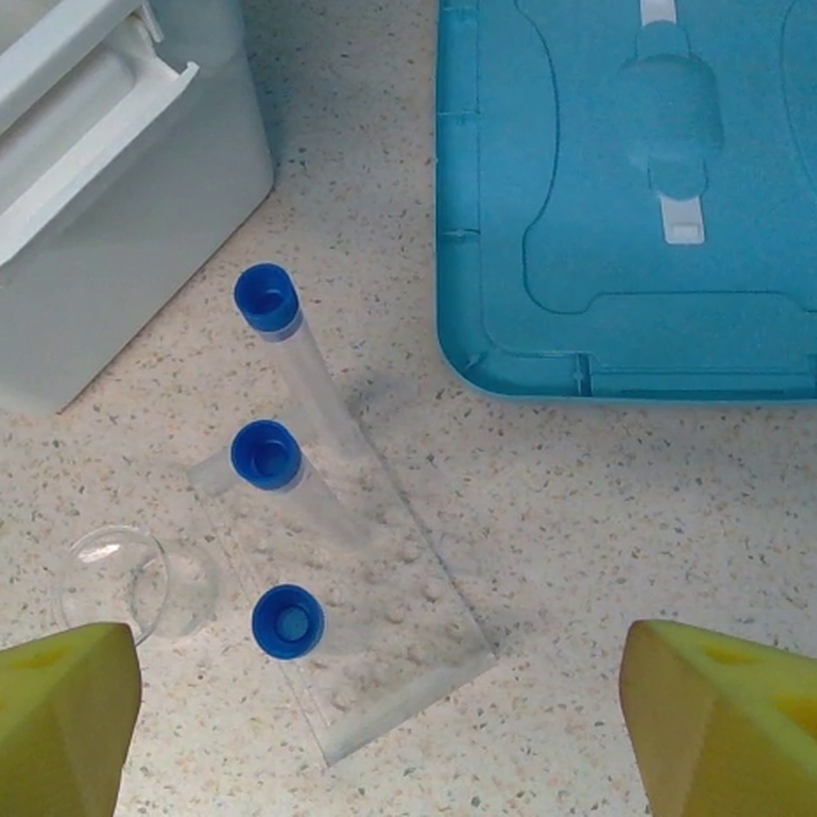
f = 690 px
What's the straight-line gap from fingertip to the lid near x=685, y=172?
My estimate: 33.8 cm.

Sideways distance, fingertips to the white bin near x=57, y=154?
Around 10.6 cm to the left.

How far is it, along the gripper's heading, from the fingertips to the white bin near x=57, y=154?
Approx. 17.4 cm.

